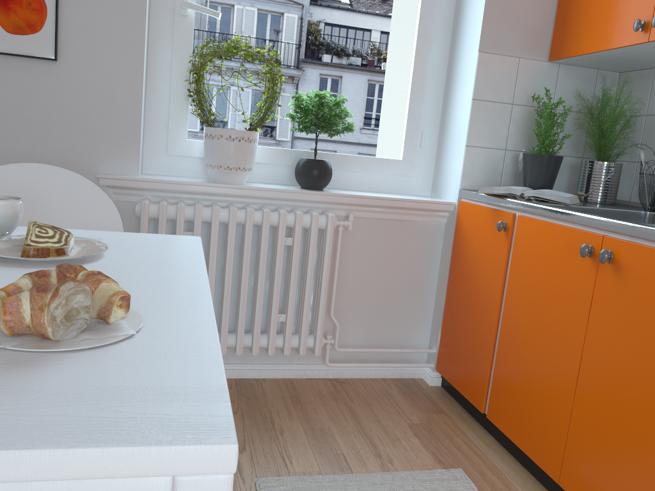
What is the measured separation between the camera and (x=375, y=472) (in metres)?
1.75

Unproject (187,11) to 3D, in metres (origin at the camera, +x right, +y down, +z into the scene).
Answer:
(-0.48, -0.89, 2.22)

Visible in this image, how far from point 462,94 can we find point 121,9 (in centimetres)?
137

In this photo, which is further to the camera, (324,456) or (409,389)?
(409,389)

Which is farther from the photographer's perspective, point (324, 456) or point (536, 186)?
point (536, 186)

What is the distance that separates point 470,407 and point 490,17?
5.07 feet

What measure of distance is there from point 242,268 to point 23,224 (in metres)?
0.92

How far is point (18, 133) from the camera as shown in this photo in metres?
2.03

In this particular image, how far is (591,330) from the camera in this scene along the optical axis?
157 centimetres

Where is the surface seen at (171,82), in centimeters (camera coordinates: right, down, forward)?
(-56, -62, 226)

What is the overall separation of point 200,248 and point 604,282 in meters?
1.11

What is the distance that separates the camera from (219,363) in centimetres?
53

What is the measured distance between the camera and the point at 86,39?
202cm

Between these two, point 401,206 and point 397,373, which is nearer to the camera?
point 401,206

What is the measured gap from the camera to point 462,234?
7.58 ft

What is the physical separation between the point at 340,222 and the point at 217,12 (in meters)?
0.95

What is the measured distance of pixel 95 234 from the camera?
43.3 inches

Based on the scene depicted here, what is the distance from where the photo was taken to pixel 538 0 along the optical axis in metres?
2.28

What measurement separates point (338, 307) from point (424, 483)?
2.83 feet

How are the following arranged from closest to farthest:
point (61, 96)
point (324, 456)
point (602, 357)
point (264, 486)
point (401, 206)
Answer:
point (602, 357) → point (264, 486) → point (324, 456) → point (61, 96) → point (401, 206)

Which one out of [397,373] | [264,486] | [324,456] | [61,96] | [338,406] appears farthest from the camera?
[397,373]

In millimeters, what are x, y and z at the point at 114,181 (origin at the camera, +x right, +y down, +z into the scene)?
(-720, -212, 2078)

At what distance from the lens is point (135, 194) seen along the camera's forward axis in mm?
2142
